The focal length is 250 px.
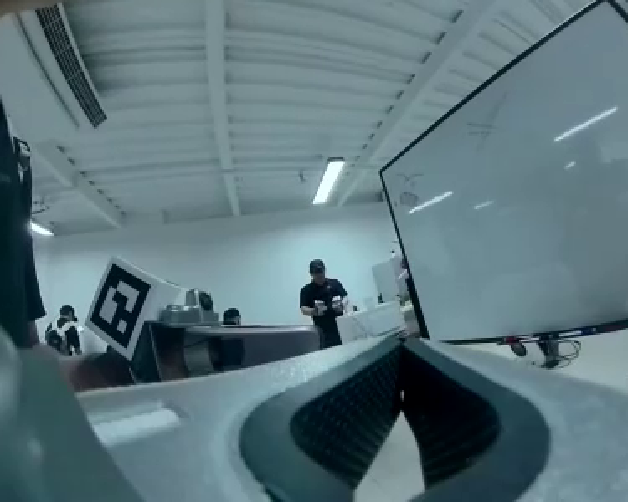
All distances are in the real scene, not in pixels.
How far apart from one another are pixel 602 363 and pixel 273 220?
4539mm

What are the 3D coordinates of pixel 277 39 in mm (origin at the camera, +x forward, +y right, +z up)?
(1505, -374, 1469)

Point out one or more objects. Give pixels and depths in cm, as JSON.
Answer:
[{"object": "board", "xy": [568, 218], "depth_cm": 45.2}]

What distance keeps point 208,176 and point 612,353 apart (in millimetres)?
4569

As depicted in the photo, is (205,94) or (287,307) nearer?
(205,94)

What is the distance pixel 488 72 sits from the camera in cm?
175.4

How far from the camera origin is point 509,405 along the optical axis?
5.6cm

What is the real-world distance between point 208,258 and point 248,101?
2580mm

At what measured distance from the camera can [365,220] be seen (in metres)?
4.648

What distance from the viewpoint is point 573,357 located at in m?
1.351

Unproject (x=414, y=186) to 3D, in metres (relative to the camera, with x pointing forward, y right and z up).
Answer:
(1.008, 0.426, 0.278)

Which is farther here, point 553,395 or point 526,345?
point 526,345

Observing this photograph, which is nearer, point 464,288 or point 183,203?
point 464,288

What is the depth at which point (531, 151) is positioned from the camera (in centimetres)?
51.5

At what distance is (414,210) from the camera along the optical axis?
3.377ft

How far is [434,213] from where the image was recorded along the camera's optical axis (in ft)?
3.032

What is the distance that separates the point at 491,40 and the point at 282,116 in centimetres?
215.1

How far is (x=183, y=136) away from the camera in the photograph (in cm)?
245.7
